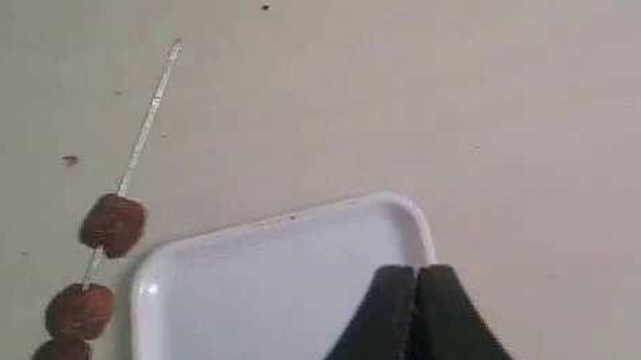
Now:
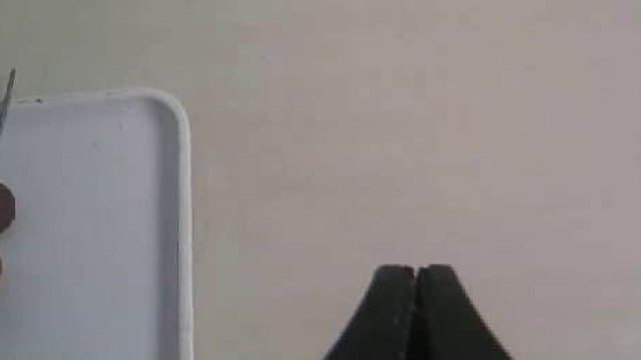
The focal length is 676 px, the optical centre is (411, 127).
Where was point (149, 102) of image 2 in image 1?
[386, 207]
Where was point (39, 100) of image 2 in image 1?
[292, 217]
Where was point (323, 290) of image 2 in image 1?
out of view
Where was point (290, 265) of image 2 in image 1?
[547, 356]
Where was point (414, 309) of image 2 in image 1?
on the gripper
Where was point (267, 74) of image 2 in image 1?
[487, 165]
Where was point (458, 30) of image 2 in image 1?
out of view
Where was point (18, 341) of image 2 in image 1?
out of view
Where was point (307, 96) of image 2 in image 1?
[529, 184]
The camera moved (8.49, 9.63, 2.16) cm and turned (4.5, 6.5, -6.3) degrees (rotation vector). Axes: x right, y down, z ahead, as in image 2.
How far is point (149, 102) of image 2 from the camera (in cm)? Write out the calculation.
Same point in image 1: (386, 207)
Lens distortion: small
Corrected for the turn = (386, 207) rotated by (-4.5, -6.5, 6.3) degrees = (296, 255)
Shift in y = 255 - 102 = 153 px
Pixels from centre = 255 - 127 = 128 px
Depth = (focal length · move down - pixels from centre · move ahead) / shift = (676 · 9.63 - 128 · 2.16) / 153 = (6509.88 - 276.48) / 153 = 6233.4 / 153 = 40.7 cm
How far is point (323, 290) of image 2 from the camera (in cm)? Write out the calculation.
Same point in image 1: out of view, so can't triangulate
Depth ≈ 37.3 cm
